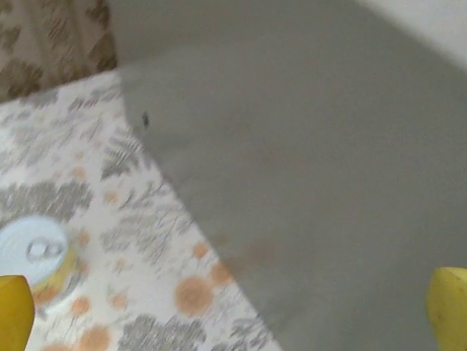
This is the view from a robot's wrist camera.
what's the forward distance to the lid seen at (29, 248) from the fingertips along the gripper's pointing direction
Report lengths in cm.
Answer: 22.9 cm
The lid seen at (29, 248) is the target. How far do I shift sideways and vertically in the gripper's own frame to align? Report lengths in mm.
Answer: 188 mm to the left / 182 mm down
